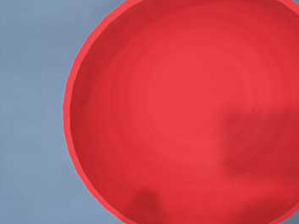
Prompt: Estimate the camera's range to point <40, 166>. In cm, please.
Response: 22.7 centimeters.

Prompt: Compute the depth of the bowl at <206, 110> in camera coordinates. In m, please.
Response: 0.205 meters.

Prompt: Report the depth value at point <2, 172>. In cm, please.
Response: 23.0 centimeters.

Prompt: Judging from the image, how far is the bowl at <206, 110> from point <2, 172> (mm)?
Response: 126 millimeters.

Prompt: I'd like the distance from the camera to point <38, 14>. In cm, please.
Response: 19.7 centimeters.

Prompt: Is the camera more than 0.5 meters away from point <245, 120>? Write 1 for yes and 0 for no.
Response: 0

